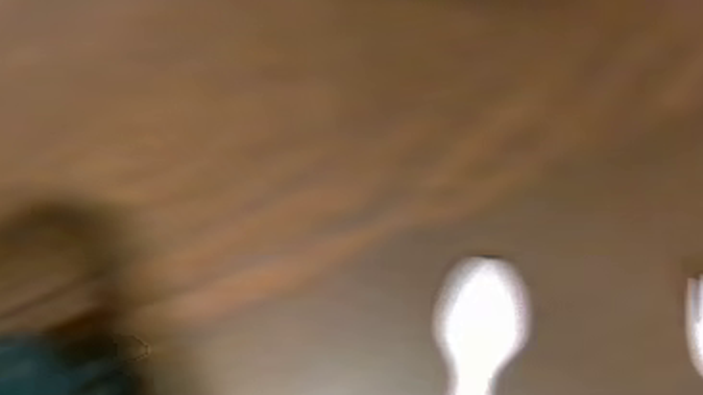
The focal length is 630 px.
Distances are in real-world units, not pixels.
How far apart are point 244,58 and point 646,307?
0.229m

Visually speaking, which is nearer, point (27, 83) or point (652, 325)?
point (652, 325)

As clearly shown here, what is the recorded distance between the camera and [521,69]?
31.4 cm

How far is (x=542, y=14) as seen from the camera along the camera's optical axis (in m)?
0.313

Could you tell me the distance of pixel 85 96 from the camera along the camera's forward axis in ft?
1.083

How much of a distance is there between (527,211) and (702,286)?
0.274 ft

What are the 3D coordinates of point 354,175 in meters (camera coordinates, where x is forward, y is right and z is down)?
(0.318, 0.000, -0.011)

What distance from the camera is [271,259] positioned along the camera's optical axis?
0.320m

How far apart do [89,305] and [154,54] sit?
0.142 meters

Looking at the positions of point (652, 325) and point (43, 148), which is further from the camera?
point (43, 148)

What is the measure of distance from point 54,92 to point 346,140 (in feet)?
0.540

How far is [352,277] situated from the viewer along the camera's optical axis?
1.040 ft

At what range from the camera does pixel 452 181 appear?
0.314m

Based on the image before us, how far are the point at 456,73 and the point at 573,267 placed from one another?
108mm

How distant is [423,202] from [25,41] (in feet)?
0.772

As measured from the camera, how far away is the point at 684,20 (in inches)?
12.13

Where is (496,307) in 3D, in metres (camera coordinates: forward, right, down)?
(0.309, 0.069, 0.054)

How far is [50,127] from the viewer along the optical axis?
331 millimetres

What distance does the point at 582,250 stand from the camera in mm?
309

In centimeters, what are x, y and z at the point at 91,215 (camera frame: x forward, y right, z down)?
(32.8, -14.3, 1.0)
